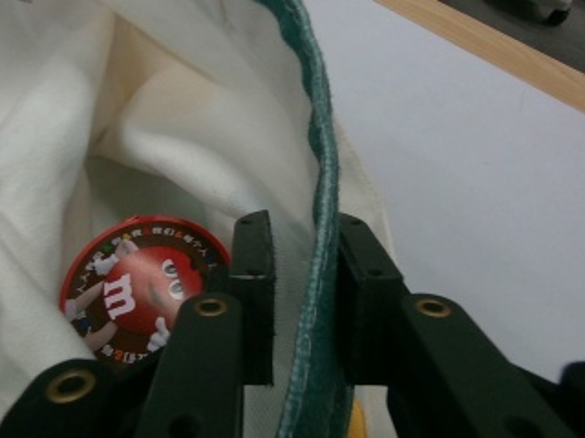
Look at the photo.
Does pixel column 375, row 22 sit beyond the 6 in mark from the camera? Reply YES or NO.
YES
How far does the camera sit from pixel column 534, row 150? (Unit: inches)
12.3 in
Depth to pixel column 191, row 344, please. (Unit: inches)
2.4 in
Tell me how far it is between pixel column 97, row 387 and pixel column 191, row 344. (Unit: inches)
0.6 in
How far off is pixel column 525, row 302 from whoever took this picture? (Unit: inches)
9.6 in
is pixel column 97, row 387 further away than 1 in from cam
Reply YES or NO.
YES
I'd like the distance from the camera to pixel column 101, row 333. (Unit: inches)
5.1 in
